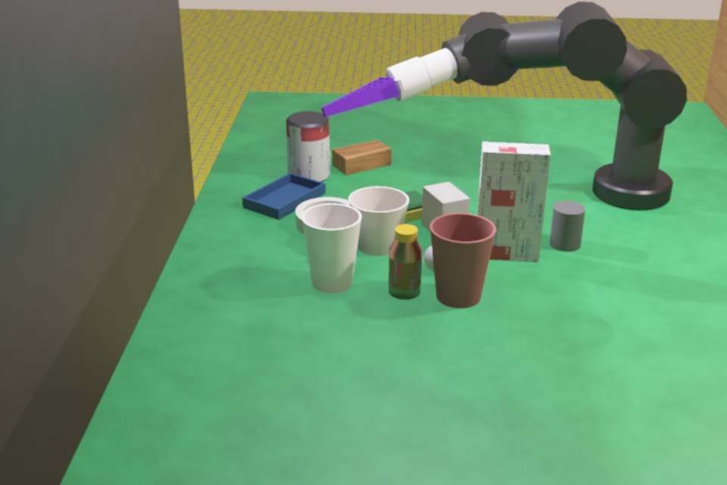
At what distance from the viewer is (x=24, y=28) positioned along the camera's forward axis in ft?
3.967

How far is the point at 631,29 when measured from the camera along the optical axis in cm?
561.5

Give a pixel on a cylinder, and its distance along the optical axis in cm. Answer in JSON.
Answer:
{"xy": [567, 226], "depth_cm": 142.1}

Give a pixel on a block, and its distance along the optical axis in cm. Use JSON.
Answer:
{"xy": [361, 157], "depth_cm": 168.7}

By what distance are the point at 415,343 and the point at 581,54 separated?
1.806ft

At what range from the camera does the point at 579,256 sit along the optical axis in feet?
4.687

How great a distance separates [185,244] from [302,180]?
0.269 meters

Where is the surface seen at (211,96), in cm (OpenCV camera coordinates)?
(-71.6, -68.7, 449.5)

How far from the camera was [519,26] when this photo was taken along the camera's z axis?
5.084ft

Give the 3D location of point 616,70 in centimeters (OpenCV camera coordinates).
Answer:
(39.5, -26.8, 148.5)

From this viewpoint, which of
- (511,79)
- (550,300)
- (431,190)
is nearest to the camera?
(550,300)

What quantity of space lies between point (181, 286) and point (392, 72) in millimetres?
509

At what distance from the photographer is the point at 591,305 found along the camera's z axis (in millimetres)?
1306

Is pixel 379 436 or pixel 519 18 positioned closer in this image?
pixel 379 436

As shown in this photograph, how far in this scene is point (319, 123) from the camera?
1.606 meters

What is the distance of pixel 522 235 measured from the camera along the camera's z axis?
139.3 cm

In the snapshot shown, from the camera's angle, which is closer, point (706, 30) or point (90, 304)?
point (90, 304)

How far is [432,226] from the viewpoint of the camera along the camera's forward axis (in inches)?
50.18

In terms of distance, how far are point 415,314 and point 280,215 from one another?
34.9cm
